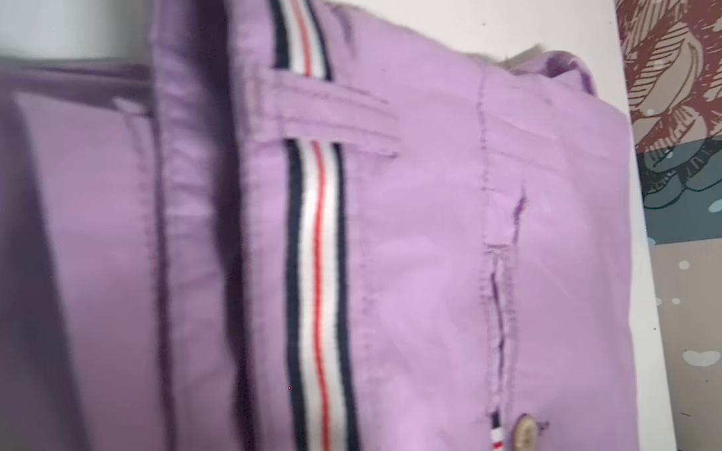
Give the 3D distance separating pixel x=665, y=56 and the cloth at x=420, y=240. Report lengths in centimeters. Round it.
46 centimeters.
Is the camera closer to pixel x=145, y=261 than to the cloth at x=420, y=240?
Yes.
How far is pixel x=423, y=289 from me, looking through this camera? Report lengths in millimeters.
128 millimeters.
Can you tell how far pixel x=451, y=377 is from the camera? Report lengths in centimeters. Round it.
14 centimeters.
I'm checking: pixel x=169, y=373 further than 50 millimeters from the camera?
Yes.
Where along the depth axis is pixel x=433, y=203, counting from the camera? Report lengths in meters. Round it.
0.14 meters.
